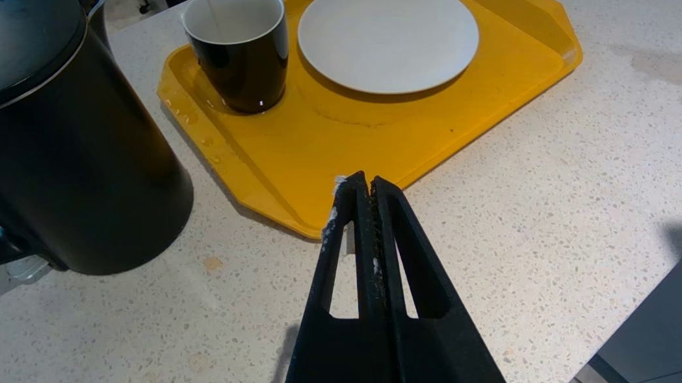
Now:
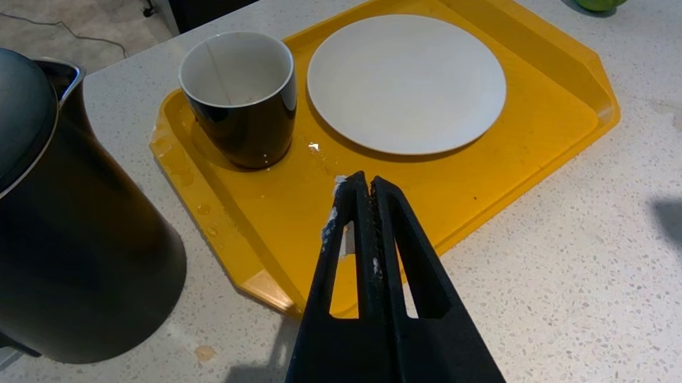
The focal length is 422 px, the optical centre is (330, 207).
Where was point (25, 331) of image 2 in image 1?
[58, 229]
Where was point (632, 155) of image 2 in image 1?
[594, 91]
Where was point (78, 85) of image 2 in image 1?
[101, 7]
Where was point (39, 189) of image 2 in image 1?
[74, 83]
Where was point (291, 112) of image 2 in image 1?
[283, 61]
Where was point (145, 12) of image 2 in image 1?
[142, 9]
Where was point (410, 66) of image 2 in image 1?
[392, 22]
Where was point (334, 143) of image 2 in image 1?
[324, 89]
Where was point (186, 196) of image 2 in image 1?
[191, 132]
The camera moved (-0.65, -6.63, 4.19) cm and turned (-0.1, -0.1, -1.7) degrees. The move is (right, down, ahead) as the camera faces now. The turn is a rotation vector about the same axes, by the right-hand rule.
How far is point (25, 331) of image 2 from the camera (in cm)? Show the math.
In image 1: (58, 229)
Lens distortion: small
With the camera's turn undone = (58, 229) rotated by (0.1, 0.1, 1.7) degrees = (59, 220)
Disparity in y = 220 − 331 = -111 px
Pixels from centre = 220 − 207 = 13 px
Depth = (focal length × move down − pixels from centre × move ahead) ÷ disparity = (422 × (-6.63) − 13 × 4.19) ÷ (-111) = (-2797.86 − 54.47) ÷ (-111) = -2852.33 ÷ (-111) = 25.7 cm
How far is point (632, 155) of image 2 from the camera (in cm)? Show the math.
In image 1: (594, 91)
Lens distortion: small
With the camera's turn undone = (594, 91) rotated by (0.1, 0.1, 1.7) degrees = (598, 98)
Disparity in y = 98 − 155 = -57 px
Pixels from centre = 98 − 207 = -109 px
Depth = (focal length × move down − pixels from centre × move ahead) ÷ disparity = (422 × (-6.63) − (-109) × 4.19) ÷ (-57) = (-2797.86 − (-456.71)) ÷ (-57) = -2341.15 ÷ (-57) = 41.1 cm
